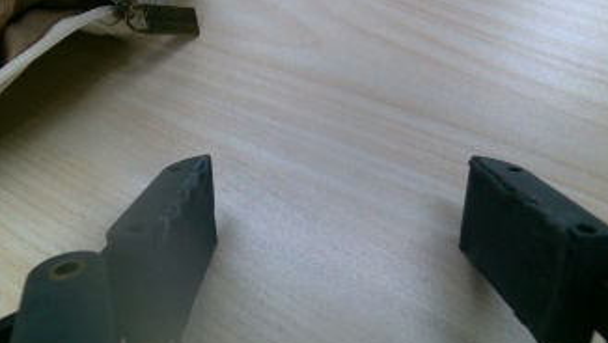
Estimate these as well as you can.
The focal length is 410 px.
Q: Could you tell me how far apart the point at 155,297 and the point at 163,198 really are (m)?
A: approx. 0.017 m
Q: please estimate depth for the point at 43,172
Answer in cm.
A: approx. 12.3 cm
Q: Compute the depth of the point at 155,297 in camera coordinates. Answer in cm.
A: approx. 6.4 cm
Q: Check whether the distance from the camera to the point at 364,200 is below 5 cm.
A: no
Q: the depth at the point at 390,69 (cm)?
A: approx. 14.3 cm
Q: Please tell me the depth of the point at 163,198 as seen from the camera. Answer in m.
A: approx. 0.072 m
